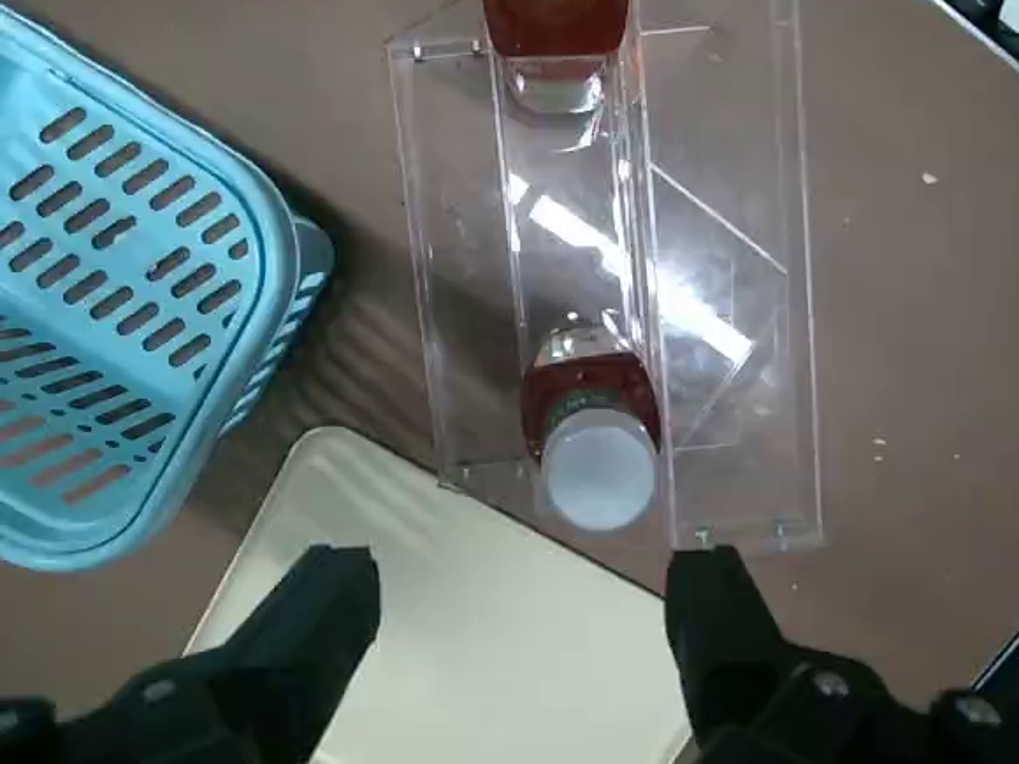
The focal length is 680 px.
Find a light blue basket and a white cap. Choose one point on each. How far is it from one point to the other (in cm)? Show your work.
Light blue basket: pixel (162, 276), depth ~ 49.5 cm
White cap: pixel (599, 457), depth ~ 22.9 cm
Difference across the image ~ 32.1 cm
Depth difference = 49.5 - 22.9 = 26.6 cm
Distance = sqrt(difference across the image**2 + depth difference**2) = sqrt(32.1**2 + 26.6**2) = 41.7 cm
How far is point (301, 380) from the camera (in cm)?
50.7
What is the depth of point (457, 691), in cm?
53.6
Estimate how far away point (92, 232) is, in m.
0.488
